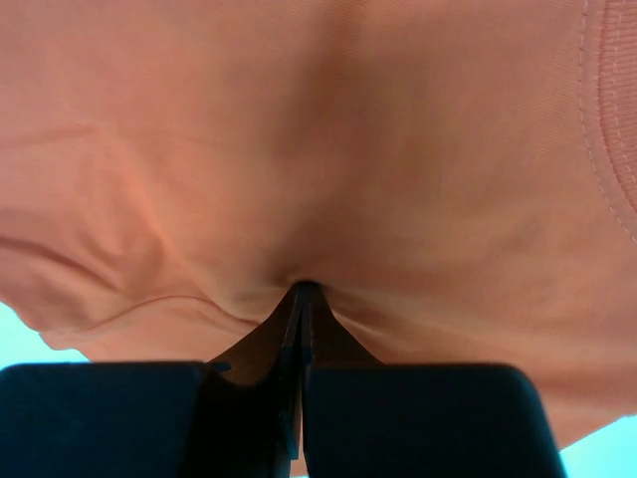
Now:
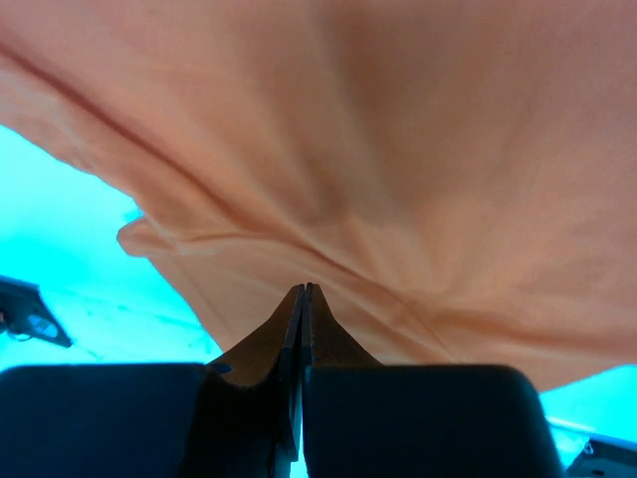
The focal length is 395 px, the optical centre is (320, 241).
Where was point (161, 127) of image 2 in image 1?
hidden
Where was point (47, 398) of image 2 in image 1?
on the gripper
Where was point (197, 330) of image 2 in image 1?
out of view
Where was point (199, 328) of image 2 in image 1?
out of view
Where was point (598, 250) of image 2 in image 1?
out of view
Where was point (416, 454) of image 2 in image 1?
on the gripper
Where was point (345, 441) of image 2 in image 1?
on the gripper
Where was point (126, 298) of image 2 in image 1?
out of view
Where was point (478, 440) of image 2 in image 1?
on the gripper
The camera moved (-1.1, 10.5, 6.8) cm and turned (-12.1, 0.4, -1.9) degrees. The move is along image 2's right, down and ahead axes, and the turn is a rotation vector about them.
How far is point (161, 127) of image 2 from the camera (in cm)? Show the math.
In image 1: hidden, so can't triangulate
Depth ≈ 17.4 cm
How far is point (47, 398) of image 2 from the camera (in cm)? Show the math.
In image 1: it moves with the camera, so can't triangulate
Depth ≈ 3.2 cm
